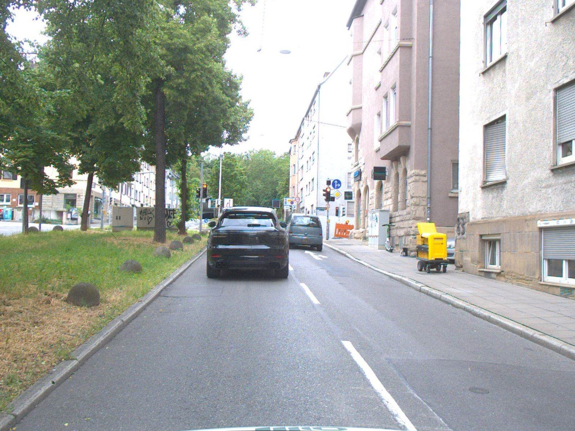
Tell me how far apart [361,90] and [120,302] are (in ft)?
94.8

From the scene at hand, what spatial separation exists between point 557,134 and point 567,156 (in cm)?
56

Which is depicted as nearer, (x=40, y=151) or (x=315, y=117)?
(x=40, y=151)

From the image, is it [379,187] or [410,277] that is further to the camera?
[379,187]

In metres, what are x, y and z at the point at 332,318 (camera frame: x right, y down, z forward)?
(0.67, 1.48, 8.79)

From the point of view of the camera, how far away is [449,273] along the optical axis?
55.3 feet

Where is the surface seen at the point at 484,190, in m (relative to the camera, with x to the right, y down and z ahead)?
(5.64, -0.69, 16.79)

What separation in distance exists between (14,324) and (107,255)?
8359 millimetres

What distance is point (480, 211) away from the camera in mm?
17044

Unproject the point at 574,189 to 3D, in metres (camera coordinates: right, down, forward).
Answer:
(5.92, -0.52, 12.14)

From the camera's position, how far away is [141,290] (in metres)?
9.72

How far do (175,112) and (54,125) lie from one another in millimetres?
5347

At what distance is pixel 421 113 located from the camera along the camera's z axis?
940 inches

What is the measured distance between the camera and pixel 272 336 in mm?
7298

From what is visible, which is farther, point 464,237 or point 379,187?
point 379,187

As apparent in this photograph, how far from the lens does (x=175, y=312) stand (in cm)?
907

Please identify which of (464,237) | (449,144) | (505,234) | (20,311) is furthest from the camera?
(449,144)

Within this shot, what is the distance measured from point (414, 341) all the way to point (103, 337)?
3.88 meters

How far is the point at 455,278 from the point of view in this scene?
15.2 meters

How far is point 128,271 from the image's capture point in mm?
12167

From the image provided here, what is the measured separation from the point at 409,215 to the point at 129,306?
1723 centimetres

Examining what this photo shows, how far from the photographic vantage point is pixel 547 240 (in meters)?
13.2

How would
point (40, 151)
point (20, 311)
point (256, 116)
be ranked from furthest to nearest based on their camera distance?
point (256, 116), point (40, 151), point (20, 311)
